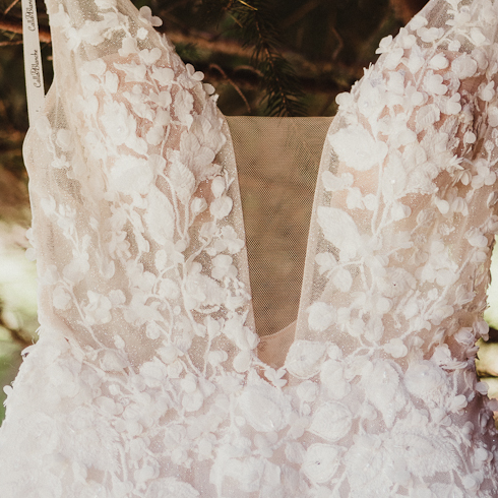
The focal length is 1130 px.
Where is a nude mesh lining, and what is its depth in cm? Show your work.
Pixel: (275, 212)
Edge pixels: (278, 121), (278, 359)
Size in pixels = 359 − 121 = 238 px
Physical size ≈ 18.9 cm
Distance = focal length × physical size / size in pixels = 1130 × 18.9 / 238 = 89.7 cm
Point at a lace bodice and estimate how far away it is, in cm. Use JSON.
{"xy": [367, 199], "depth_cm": 80.6}
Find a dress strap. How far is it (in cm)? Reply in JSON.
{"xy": [30, 28], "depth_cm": 81.5}
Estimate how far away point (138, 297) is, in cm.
79.9
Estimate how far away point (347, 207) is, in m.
0.816
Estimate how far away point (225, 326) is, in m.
0.801
